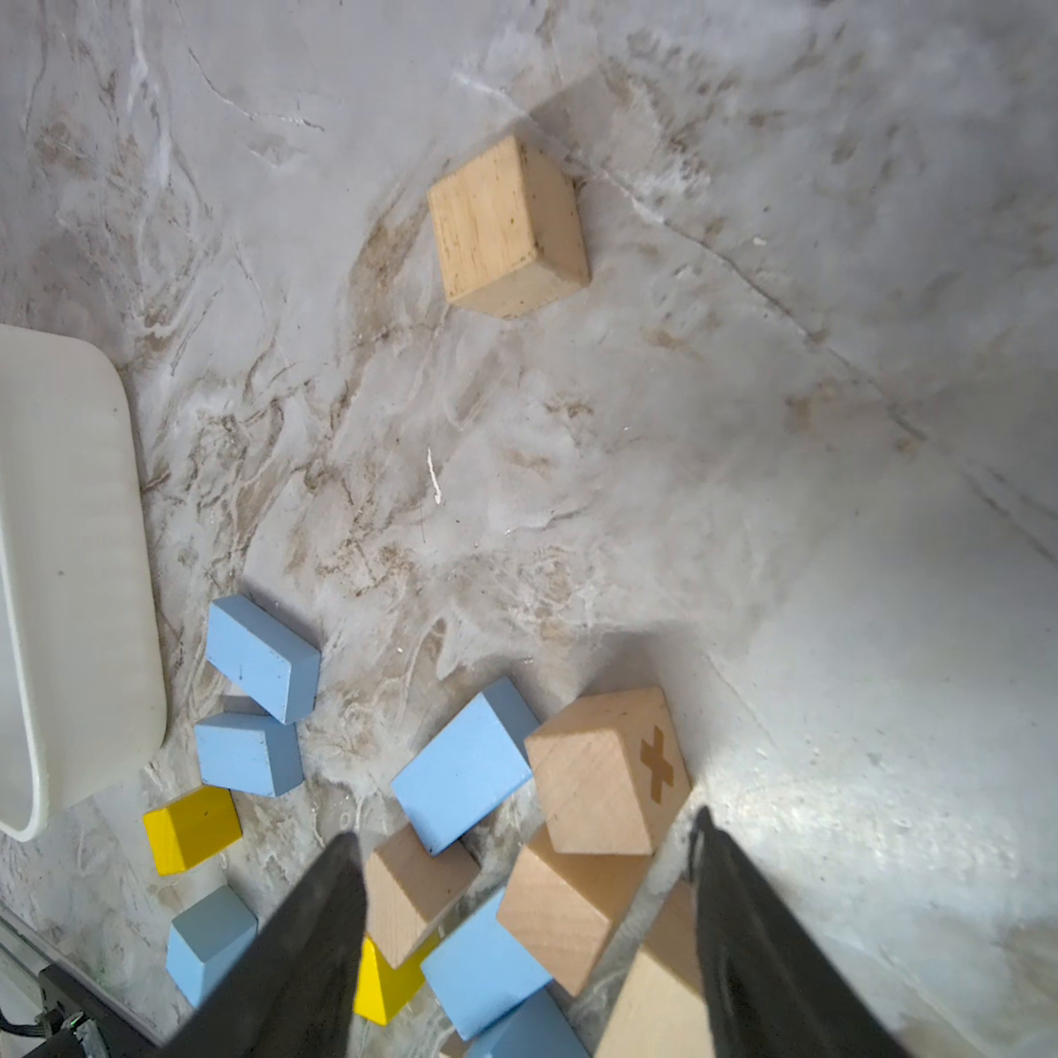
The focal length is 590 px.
Operator: To keep the wooden cube at pixel (505,214) from colliding with the yellow cube at pixel (194,828), which sideways direction in the image should it not be moved, left or right?
Robot: Left
Operator: If this image were displayed normally, would the yellow cube at pixel (194,828) show up on the left or right half?
Robot: Left
Operator: A bar sliding in from the right side of the image would reach which one last, the cross or the blue block at pixel (470,765)?
Robot: The blue block
Operator: Dragging both straight at the camera, does the wooden cube at pixel (505,214) reach it after the yellow cube at pixel (194,828)?
Robot: No
Operator: Sweeping your eyes left to right across the picture, which one do you see second, the cross or the blue block at pixel (470,765)?
Robot: The cross
Operator: If the photo is revealed on screen with a downward wipe, which of the blue block at pixel (470,765) or the wooden cube at pixel (505,214) shows up first?
Robot: The wooden cube
